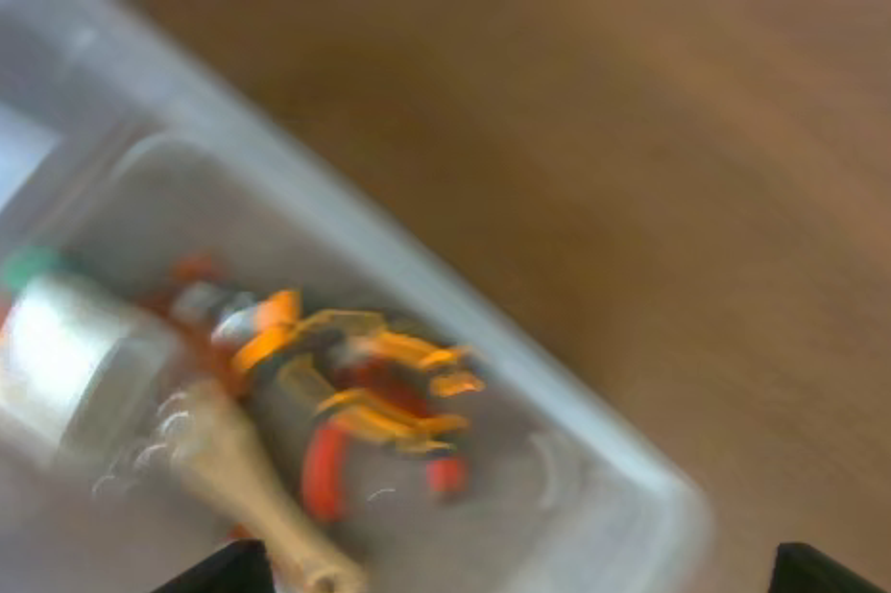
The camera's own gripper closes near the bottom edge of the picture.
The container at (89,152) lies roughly 32.3 cm from the fingertips.
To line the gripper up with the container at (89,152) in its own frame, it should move 21.1 cm to the left and 3.0 cm up.
